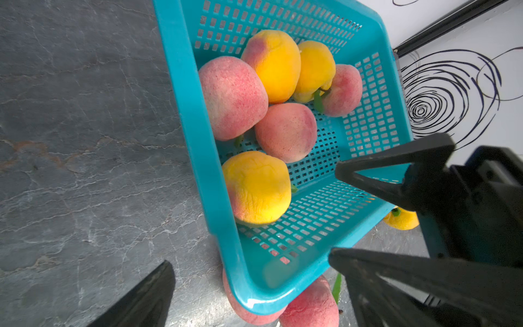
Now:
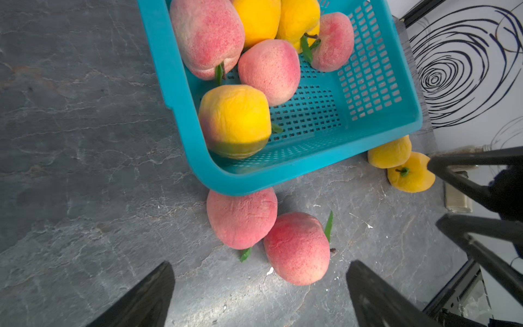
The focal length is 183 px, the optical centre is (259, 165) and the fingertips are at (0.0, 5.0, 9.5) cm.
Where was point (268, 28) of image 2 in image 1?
[287, 90]
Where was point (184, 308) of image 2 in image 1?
out of view
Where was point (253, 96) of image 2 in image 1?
[277, 171]
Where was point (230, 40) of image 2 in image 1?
[256, 117]
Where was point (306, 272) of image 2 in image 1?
out of view
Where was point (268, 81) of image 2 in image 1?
[287, 148]
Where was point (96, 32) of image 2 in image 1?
[108, 91]
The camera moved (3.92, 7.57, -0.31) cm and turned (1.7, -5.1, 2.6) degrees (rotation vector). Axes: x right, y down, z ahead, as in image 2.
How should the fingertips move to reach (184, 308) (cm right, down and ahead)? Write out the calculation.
In image 1: out of view, so can't triangulate
Estimated depth ≈ 18.4 cm
Right of the camera ≈ -7.6 cm
Down from the camera ≈ 13.5 cm
Offset = (right, down, depth) - fingertips = (-7.6, 13.5, 18.4) - (0.0, 5.0, 9.5) = (-7.6, 8.5, 8.9) cm
Would closing now pinch that exact spot? no
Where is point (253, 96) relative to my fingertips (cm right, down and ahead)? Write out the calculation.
In image 1: (277, 171)
Lens distortion: small
Without the rotation = (277, 171) rotated by (-1.7, 5.1, -2.6) degrees = (294, 175)
Parallax in y = 175 - 96 = 79 px
Pixels from centre = 175 - 165 = 10 px
Depth = (focal length · move down - pixels from centre · move ahead) / parallax = (183 · 7.57 - 10 · (-0.31)) / 79 = (1385.31 - (-3.1)) / 79 = 1388.41 / 79 = 17.6 cm
Right of the camera ≈ -0.6 cm
Down from the camera ≈ -6.2 cm
Offset = (right, down, depth) - fingertips = (-0.6, -6.2, 17.6) - (0.0, 5.0, 9.5) = (-0.6, -11.2, 8.1) cm
Would closing now pinch that exact spot? no
